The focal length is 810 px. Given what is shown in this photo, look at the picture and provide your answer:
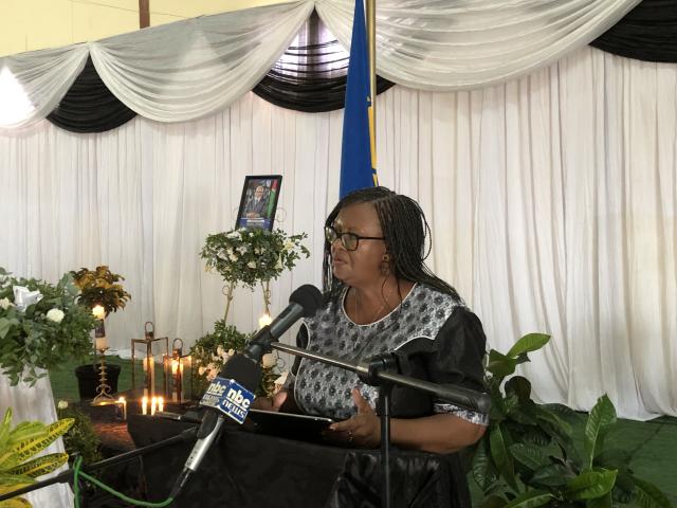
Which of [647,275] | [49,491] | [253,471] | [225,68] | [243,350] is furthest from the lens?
[225,68]

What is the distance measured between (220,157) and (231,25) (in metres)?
1.25

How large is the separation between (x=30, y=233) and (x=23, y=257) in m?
0.34

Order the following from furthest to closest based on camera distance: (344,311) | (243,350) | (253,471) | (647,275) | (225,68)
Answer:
(225,68) > (647,275) > (344,311) > (253,471) > (243,350)

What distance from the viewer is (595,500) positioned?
2758 millimetres

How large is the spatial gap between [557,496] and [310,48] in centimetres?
495

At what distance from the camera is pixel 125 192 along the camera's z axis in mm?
8727

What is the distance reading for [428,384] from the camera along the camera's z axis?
1396 mm

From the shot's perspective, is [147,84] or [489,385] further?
[147,84]

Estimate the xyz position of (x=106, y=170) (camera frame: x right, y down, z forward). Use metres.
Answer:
(-2.53, -0.90, 8.87)

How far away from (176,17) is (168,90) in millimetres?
1497

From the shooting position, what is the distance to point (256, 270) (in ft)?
17.8

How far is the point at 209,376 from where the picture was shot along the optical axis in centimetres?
507

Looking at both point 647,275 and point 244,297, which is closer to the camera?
point 647,275

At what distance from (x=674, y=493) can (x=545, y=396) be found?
195 cm

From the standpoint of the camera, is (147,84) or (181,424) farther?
(147,84)

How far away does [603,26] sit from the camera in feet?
17.3

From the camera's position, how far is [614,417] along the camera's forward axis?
2.98 m

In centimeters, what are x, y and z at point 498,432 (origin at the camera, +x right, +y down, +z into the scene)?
(61, 68, 312)

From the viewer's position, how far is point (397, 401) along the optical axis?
207 cm

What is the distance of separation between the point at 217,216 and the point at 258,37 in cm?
178

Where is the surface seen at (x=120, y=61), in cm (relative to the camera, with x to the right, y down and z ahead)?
(-220, -193, 821)

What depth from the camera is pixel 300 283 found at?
7375mm
